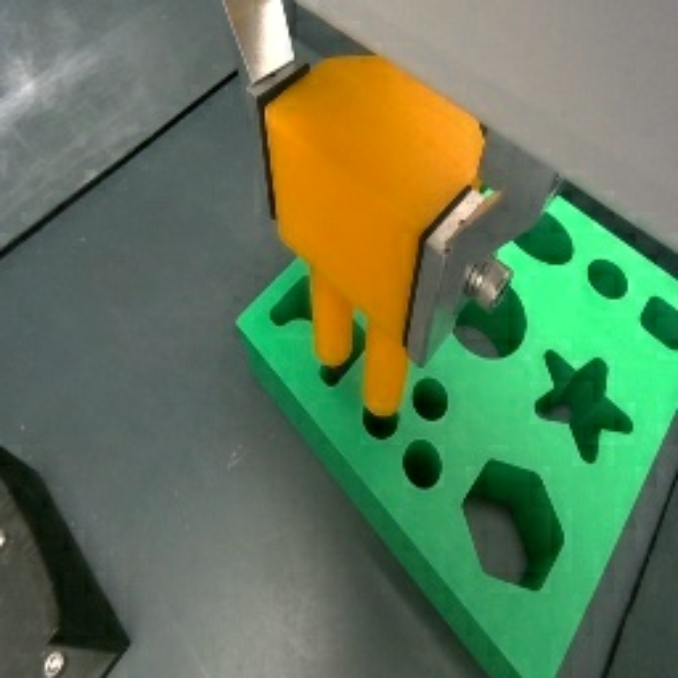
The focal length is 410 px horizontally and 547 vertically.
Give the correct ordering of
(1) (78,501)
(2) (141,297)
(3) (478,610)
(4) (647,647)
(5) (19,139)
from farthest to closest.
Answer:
(5) (19,139)
(2) (141,297)
(1) (78,501)
(4) (647,647)
(3) (478,610)

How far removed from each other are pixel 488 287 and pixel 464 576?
140 mm

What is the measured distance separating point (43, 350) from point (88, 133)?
17.3cm

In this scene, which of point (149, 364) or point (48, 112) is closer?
point (149, 364)

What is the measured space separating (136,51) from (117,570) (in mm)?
373

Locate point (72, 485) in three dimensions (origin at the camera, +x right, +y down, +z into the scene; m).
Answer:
(-0.180, 0.077, 0.286)

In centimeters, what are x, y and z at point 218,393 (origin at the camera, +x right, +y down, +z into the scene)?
(-8.5, 3.1, 31.2)

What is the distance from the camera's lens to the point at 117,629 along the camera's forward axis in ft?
0.797

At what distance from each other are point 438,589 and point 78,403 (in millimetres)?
273

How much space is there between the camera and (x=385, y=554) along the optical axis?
0.864 feet

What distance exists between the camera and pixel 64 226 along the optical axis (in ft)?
1.270

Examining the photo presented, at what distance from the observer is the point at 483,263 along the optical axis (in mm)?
118

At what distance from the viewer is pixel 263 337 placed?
0.892 feet

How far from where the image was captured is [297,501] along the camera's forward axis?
0.278 meters

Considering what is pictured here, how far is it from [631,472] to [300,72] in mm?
236

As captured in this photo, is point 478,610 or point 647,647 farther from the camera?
point 647,647

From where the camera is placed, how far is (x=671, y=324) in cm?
28.0

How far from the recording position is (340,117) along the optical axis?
13.6cm

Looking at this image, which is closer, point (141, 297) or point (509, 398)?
point (509, 398)

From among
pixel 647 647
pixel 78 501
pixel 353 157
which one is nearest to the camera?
pixel 353 157

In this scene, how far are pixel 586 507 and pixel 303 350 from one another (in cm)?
17.5

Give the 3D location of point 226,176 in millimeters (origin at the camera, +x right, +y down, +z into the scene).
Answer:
(-104, -121, 408)

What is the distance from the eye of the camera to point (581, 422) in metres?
0.274
